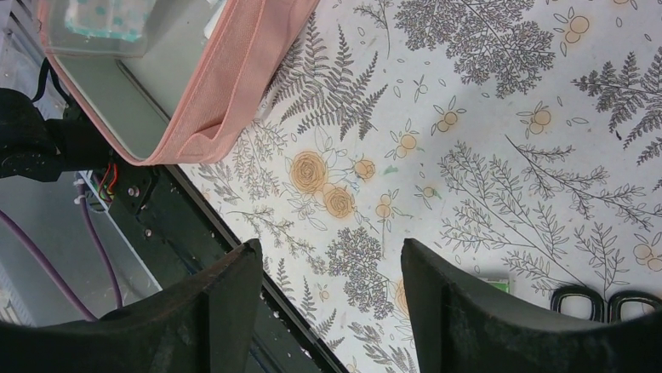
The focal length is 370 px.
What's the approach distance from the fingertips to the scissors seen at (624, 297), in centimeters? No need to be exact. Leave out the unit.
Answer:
2
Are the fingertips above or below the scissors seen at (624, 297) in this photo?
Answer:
above
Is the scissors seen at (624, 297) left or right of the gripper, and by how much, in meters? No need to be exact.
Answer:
right: 0.19
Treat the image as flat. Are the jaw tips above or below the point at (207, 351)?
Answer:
above
